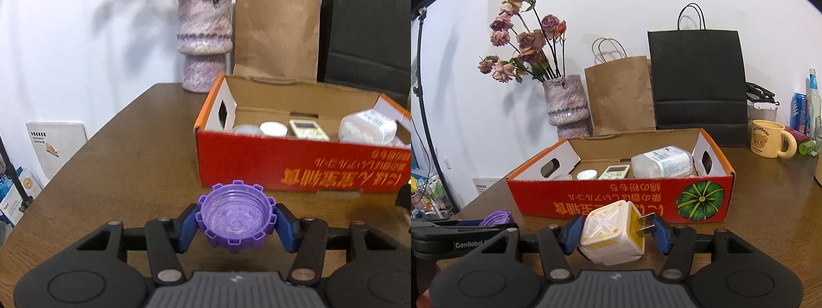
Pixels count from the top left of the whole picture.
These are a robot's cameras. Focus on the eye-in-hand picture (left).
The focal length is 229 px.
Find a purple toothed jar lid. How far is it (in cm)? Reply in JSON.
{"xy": [236, 216], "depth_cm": 14.2}
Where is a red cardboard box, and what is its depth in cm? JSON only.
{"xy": [315, 168], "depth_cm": 22.5}
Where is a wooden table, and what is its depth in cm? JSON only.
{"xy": [125, 171], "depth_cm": 26.4}
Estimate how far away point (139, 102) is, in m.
0.466
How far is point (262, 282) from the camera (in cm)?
5.6
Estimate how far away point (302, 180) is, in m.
0.235
